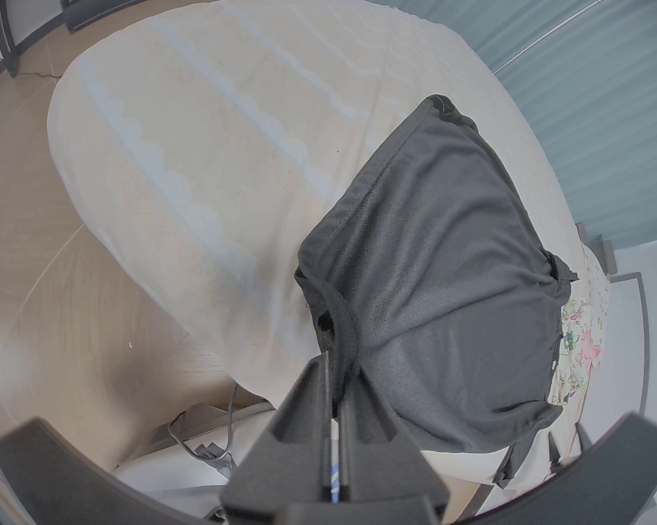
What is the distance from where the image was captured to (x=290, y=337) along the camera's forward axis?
12.1 cm

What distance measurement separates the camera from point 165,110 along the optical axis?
9.9 cm

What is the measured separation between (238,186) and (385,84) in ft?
0.71

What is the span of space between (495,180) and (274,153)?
0.31 metres

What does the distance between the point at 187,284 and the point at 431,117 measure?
304 millimetres

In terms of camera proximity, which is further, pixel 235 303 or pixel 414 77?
pixel 414 77

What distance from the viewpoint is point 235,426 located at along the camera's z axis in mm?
275

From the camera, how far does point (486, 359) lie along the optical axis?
0.18 m

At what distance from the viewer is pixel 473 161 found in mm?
231

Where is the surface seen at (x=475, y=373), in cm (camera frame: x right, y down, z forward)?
(14.2, 11.0, 17.1)

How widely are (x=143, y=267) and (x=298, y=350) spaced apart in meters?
0.10

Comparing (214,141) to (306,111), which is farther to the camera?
(306,111)

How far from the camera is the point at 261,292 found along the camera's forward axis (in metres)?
0.12

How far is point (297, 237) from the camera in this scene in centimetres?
12.9

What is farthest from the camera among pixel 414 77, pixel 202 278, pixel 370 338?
pixel 414 77

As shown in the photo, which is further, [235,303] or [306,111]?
[306,111]

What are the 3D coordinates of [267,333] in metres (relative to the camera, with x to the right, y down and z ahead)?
(-0.035, 0.041, 0.118)

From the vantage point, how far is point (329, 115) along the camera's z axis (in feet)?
0.51

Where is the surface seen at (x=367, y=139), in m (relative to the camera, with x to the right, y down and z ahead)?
(0.033, -0.105, 0.166)

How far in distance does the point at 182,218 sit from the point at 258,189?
0.05 m

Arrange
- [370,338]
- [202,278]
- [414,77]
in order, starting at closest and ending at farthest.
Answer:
[202,278], [370,338], [414,77]

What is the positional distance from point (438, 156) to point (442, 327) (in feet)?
0.57

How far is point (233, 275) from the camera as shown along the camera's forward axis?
11.3 cm
